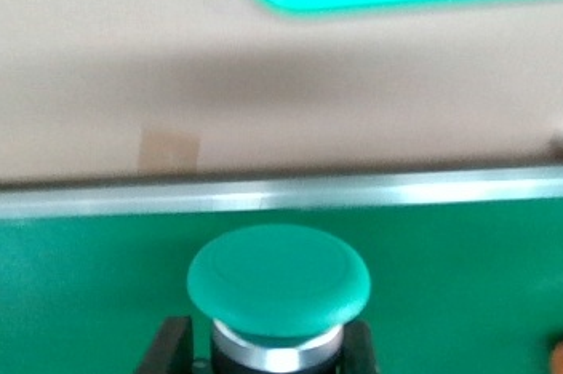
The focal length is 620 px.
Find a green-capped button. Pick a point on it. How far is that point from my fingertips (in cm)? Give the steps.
Where the fingertips would meet: at (268, 357), depth: about 16.4 cm
Green-capped button: at (285, 282), depth: about 13.2 cm
Ahead = object depth - fingertip depth = 13.2 - 16.4 = -3.2 cm
Right of the fingertips: about 0.6 cm
Down from the fingertips: about -2.8 cm
Straight-line distance = sqrt(ahead^2 + right^2 + down^2) = sqrt((-3.2)^2 + 0.6^2 + (-2.8)^2) = 4.3 cm
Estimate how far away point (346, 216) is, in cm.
24.2
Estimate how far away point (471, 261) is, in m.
0.246
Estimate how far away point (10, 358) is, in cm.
25.9
